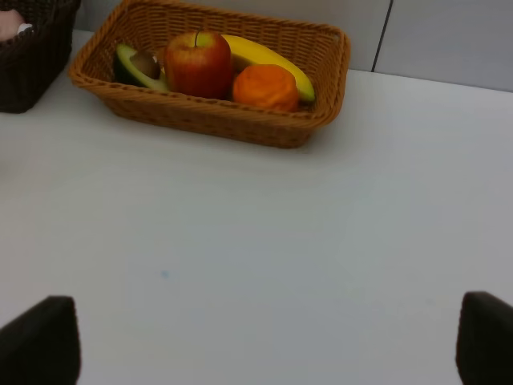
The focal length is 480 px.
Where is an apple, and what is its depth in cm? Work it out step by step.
Pixel: (198, 64)
Edges: (162, 60), (232, 67)
Apparent size = sqrt((232 - 162)^2 + (67 - 60)^2) = 70 px
Real size: about 7.9 cm
Depth = focal length * real size / apparent size = 480 * 7.9 / 70 = 54.2 cm
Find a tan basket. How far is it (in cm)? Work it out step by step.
Pixel: (335, 55)
Edges: (80, 49), (344, 93)
Apparent size = sqrt((344 - 80)^2 + (93 - 49)^2) = 268 px
Real size: about 29.6 cm
Depth = focal length * real size / apparent size = 480 * 29.6 / 268 = 53.0 cm
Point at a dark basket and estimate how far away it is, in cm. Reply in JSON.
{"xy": [32, 55], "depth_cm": 53.1}
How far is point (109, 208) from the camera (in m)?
0.485
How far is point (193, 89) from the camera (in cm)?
54.0
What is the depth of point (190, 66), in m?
0.525
